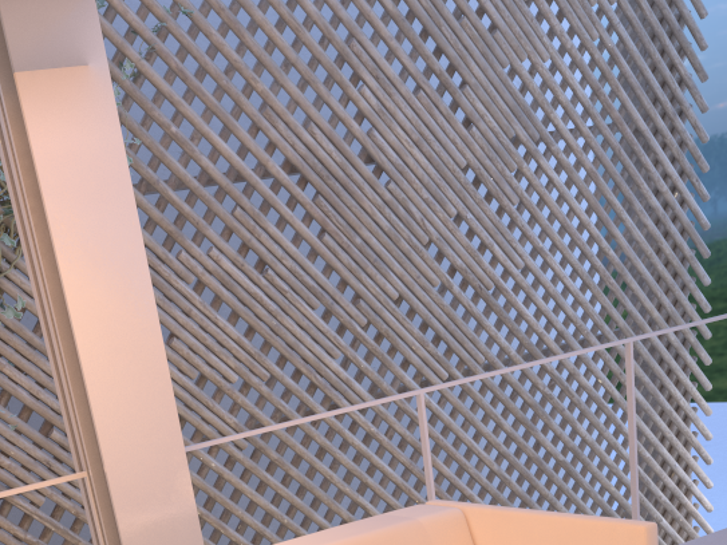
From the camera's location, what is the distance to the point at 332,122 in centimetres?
434

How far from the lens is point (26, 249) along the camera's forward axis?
1.99m

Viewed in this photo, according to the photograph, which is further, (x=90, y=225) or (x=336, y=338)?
(x=336, y=338)

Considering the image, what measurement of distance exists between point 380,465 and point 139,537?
243cm

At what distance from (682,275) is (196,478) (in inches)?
103

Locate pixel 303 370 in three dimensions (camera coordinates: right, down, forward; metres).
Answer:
(-0.20, 0.31, 4.09)

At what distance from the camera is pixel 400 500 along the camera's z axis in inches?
227

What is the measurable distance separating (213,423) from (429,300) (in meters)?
1.03

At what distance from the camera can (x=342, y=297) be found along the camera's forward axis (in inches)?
166

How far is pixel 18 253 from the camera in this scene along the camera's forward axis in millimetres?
3478

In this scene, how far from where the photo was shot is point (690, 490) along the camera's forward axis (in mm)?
5450

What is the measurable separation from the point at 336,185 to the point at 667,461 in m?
2.14

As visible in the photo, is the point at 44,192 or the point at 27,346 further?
the point at 27,346

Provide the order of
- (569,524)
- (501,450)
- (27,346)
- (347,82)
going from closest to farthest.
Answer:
(569,524) < (27,346) < (347,82) < (501,450)

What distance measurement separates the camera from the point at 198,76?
4.01 meters

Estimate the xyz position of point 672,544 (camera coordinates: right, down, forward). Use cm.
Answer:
(152, 123, 548)

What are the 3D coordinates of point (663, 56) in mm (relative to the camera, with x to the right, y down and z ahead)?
(1209, -772, 5467)

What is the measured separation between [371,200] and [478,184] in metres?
0.57

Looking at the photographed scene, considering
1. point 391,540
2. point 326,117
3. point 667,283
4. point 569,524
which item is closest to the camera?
point 569,524

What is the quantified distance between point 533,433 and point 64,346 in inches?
123

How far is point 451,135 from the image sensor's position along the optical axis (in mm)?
4599

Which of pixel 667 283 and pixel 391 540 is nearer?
pixel 391 540

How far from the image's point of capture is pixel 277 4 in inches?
164
